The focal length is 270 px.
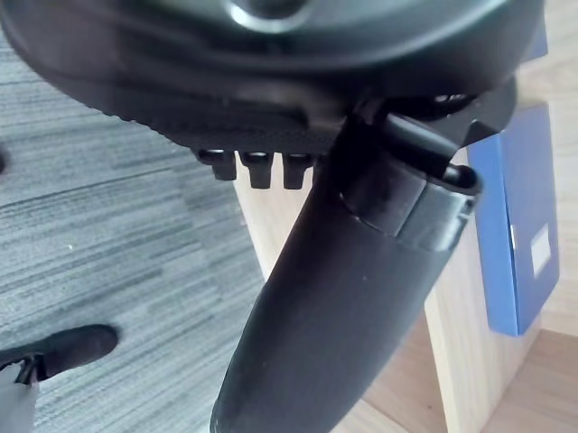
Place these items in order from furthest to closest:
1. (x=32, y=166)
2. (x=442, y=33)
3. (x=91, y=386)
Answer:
(x=91, y=386) > (x=32, y=166) > (x=442, y=33)

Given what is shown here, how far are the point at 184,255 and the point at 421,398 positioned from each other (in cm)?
53.8

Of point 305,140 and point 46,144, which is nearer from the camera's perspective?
point 305,140

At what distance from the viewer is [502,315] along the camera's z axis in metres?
0.383

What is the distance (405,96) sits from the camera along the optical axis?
47mm

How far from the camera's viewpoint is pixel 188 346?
60.6cm

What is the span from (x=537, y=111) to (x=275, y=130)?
19.98 inches

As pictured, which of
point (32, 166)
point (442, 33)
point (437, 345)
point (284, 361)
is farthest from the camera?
point (32, 166)

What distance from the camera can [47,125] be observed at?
457mm

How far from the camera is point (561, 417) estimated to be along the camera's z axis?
0.381 meters

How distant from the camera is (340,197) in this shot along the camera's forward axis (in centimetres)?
5.1

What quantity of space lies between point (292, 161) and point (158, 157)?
520 mm

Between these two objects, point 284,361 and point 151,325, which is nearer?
point 284,361

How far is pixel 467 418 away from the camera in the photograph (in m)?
0.373

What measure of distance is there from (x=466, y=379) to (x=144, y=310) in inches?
22.73

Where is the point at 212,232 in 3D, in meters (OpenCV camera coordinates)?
(-0.202, 0.004, 0.626)

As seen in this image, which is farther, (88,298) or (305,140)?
(88,298)

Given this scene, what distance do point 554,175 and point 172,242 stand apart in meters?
0.716

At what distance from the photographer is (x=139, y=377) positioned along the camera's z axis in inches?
21.78

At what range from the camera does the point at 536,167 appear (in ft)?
1.289

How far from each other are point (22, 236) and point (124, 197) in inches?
6.45

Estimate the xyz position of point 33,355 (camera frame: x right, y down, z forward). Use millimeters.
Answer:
(-430, 204, 431)

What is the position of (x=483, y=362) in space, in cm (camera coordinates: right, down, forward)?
(27.2, 19.5, 39.8)
